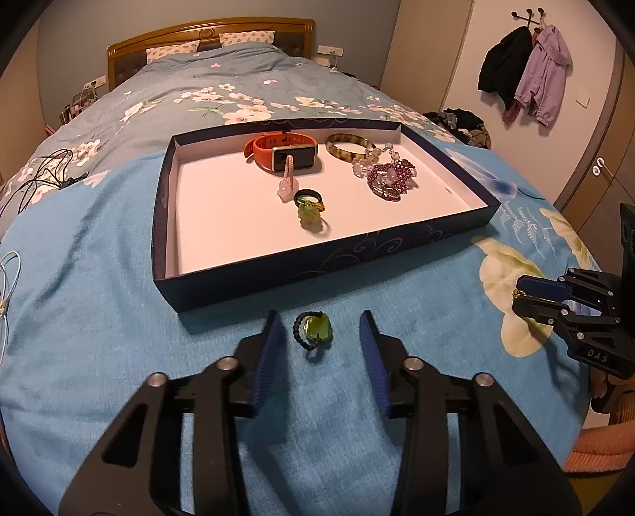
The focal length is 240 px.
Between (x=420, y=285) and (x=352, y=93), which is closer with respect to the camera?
(x=420, y=285)

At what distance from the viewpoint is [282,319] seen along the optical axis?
12.9cm

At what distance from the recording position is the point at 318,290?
0.476ft

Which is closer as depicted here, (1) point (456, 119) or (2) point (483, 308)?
(2) point (483, 308)

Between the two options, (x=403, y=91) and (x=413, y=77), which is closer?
(x=413, y=77)

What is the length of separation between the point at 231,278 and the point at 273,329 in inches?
1.34

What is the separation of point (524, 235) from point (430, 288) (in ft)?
0.67

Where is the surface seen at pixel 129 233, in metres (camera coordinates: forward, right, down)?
(0.146, -0.147, -0.018)

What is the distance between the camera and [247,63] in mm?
1145

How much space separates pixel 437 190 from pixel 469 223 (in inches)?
2.72

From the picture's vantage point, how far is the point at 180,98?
0.46m

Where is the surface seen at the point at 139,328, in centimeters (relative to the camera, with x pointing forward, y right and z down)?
(10.8, -10.4, 4.1)

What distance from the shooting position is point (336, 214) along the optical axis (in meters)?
0.19

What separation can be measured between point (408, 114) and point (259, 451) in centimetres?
102.4

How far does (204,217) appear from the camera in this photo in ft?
0.56

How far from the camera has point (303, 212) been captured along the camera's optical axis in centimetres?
16.9

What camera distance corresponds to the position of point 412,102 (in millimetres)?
1835
